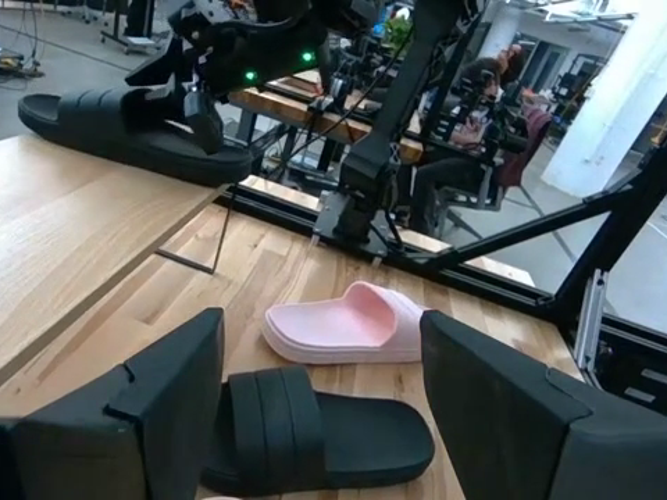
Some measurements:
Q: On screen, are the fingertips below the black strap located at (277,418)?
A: No.
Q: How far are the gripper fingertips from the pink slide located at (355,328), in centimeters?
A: 43.3
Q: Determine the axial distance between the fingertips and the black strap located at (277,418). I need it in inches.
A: 7.4
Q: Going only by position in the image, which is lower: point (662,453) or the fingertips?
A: Point (662,453).
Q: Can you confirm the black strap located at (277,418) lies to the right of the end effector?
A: No.
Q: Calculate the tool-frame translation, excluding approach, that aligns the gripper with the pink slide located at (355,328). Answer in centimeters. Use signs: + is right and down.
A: 6.8, 20.9
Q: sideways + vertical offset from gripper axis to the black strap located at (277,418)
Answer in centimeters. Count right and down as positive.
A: -1.9, 18.3
